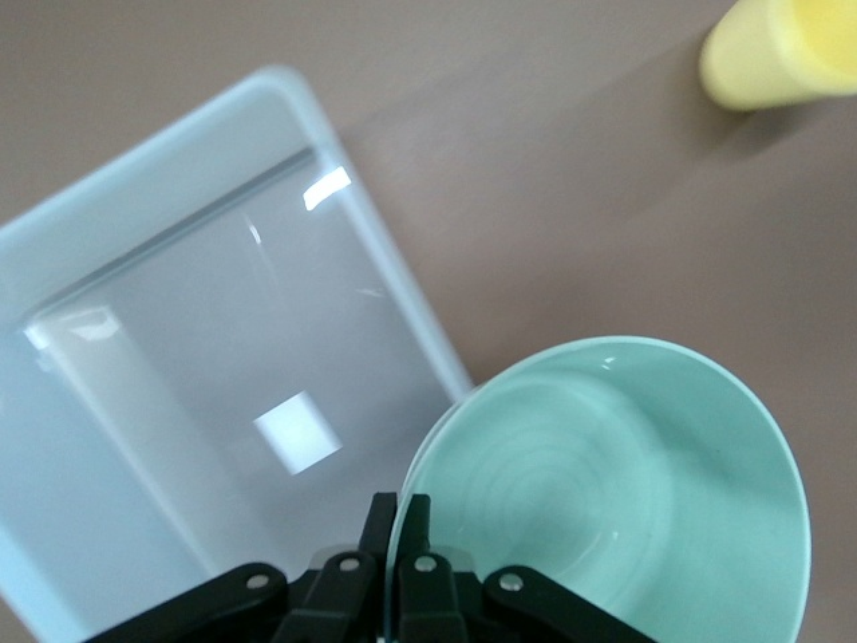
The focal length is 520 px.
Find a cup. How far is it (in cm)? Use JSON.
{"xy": [613, 465], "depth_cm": 18.5}
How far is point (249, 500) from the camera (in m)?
0.346
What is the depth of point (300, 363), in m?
0.327
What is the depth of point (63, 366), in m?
0.322
